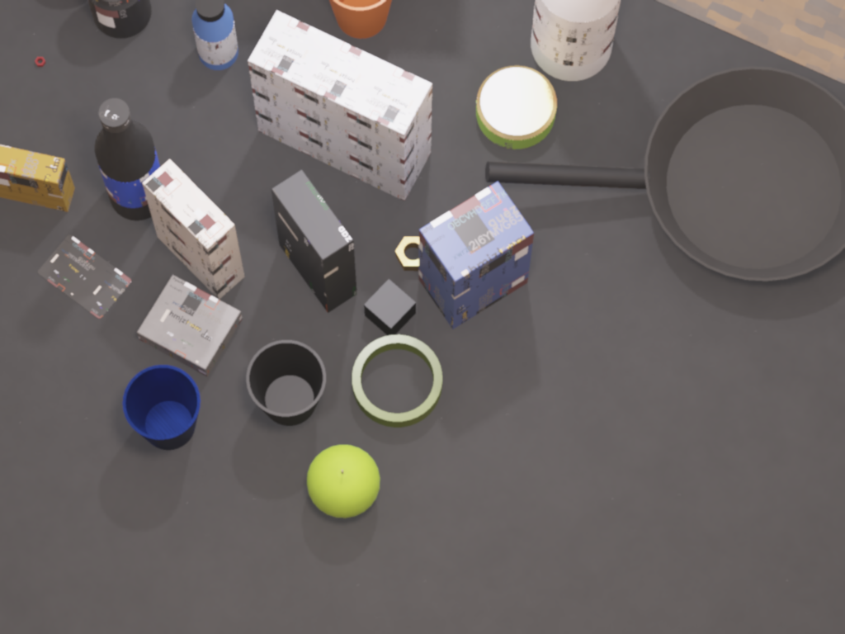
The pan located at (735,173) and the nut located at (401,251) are 0.37m apart.
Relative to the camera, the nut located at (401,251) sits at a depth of 2.75m.
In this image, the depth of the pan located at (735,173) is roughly 2.79m.
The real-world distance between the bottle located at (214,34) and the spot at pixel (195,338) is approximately 0.32m.
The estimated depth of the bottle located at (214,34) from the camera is 2.74m.
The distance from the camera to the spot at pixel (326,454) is 2.64m.
